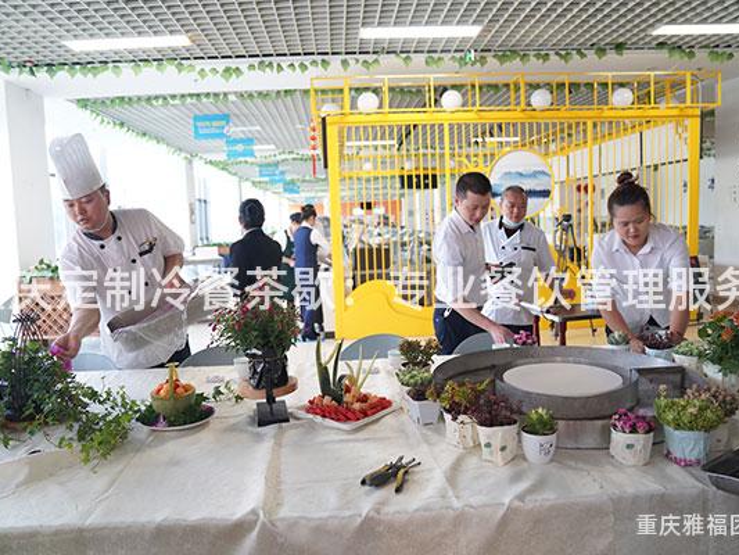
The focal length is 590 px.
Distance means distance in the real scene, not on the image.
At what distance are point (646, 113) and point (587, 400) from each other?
19.7 ft

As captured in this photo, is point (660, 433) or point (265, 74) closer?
point (660, 433)

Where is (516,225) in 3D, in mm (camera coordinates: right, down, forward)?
(912, -323, 3692)

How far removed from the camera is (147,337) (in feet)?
8.92

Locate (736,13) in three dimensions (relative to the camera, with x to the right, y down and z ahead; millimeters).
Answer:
(3142, -2259, 5115)

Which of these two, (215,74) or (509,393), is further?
(215,74)

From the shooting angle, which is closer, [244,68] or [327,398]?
[327,398]

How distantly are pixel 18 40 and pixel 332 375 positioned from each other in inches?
189

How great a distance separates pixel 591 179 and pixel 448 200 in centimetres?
170

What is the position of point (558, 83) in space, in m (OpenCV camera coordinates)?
(2.31, -2.37, 7.28)

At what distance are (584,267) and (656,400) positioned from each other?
5981 millimetres

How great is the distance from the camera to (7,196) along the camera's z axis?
6150 millimetres

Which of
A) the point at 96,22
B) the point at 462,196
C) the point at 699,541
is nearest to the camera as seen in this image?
the point at 699,541

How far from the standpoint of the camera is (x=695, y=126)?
674cm

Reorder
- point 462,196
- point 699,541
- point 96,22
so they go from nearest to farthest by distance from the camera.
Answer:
1. point 699,541
2. point 462,196
3. point 96,22

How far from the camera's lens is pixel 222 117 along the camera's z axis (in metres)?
7.87

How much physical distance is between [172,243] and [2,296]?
4427 mm

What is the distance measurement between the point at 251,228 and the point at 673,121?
509 cm

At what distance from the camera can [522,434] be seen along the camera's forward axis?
1527 millimetres

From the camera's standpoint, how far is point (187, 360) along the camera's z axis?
2840 millimetres

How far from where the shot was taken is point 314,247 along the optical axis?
663cm

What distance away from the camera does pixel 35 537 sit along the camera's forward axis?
4.26ft

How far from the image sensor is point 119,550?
1.30m
